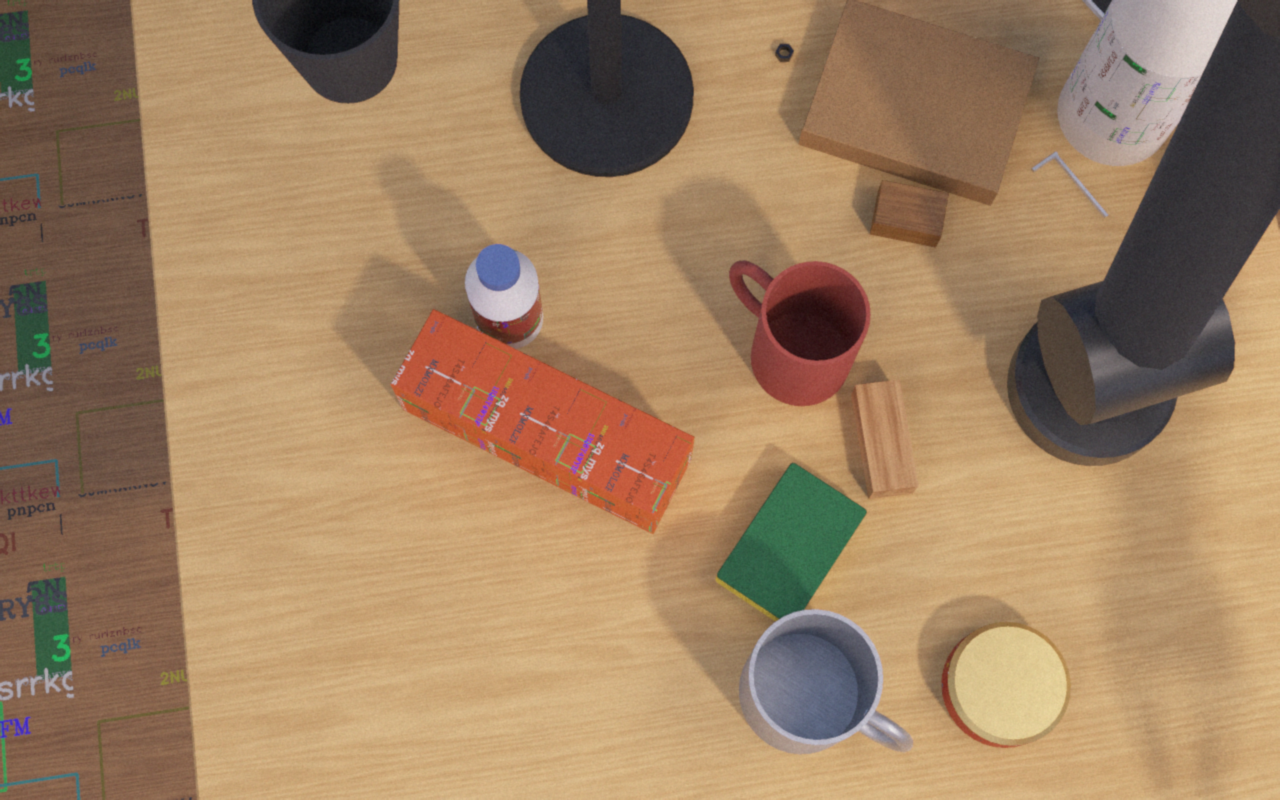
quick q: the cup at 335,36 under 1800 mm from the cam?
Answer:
yep
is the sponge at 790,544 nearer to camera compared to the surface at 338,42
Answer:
nope
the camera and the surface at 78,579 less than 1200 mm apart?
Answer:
nope
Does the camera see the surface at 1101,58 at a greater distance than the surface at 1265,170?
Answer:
yep
